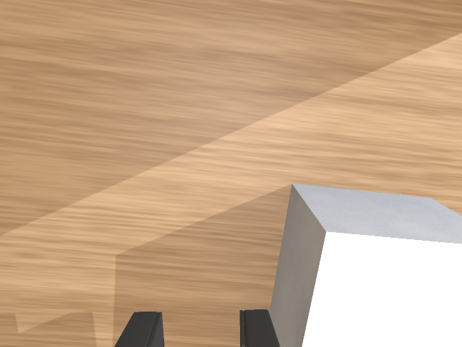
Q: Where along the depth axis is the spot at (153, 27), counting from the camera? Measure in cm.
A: 12.7
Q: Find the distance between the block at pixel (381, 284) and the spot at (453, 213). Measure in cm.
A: 5.0
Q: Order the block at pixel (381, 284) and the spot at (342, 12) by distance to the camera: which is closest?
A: block at pixel (381, 284)
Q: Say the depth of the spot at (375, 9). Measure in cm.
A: 12.9
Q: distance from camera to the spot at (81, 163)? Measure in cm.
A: 13.9
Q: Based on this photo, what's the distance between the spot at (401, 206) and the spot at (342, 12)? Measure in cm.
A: 7.4
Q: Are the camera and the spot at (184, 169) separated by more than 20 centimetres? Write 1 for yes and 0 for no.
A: 0
